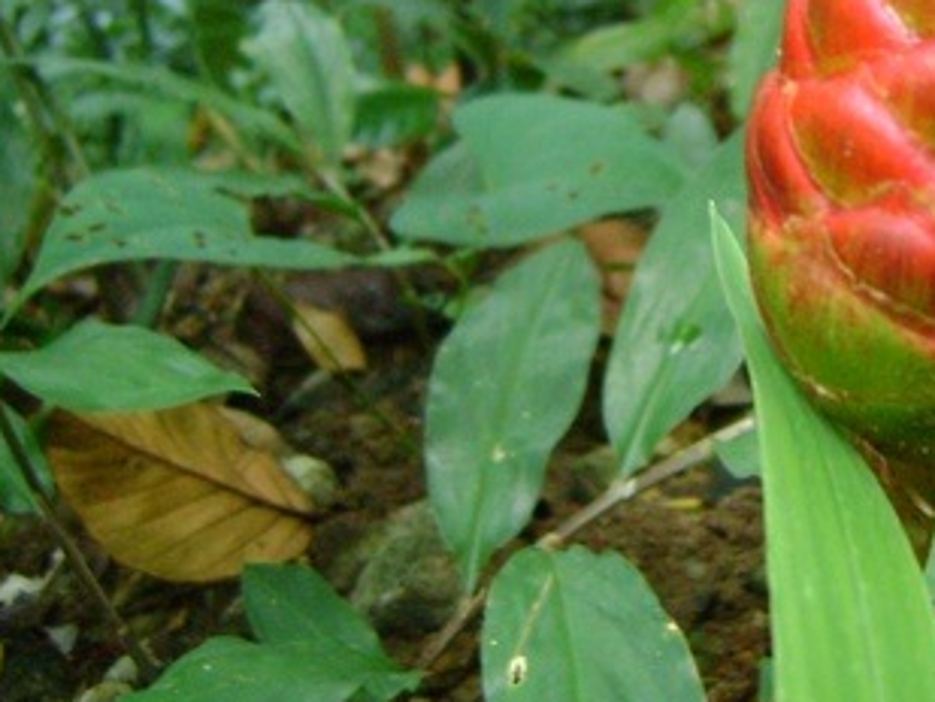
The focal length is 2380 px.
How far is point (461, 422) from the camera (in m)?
0.656
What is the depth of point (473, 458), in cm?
64.8
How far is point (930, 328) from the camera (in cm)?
46.6
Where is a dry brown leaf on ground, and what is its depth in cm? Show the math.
Location: (177, 491)
Opposite edges: (46, 449), (310, 537)
Apparent size = sqrt((310 - 46)^2 + (537 - 449)^2) = 278 px
Physical size ≈ 8.3 cm
Distance from the camera = focal length * physical size / apparent size = 2380 * 8.3 / 278 = 71.1 cm
